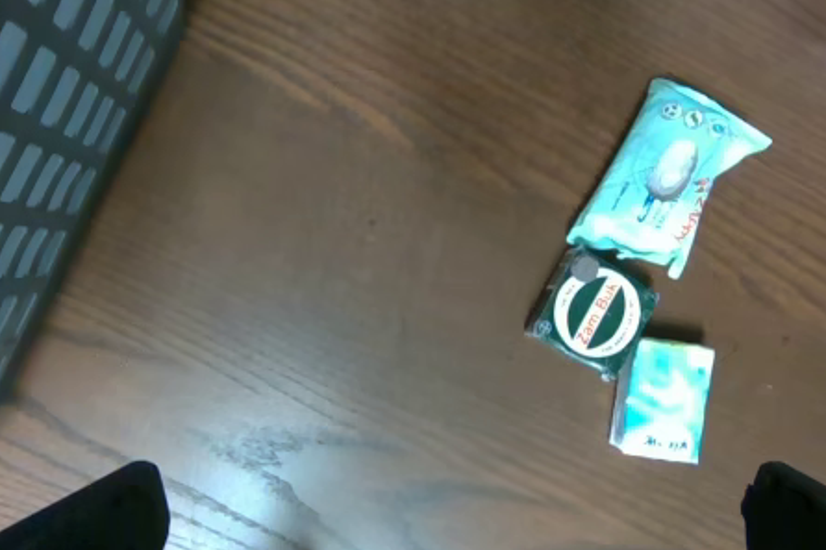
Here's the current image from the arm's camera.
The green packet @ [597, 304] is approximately 0.067 metres in width.
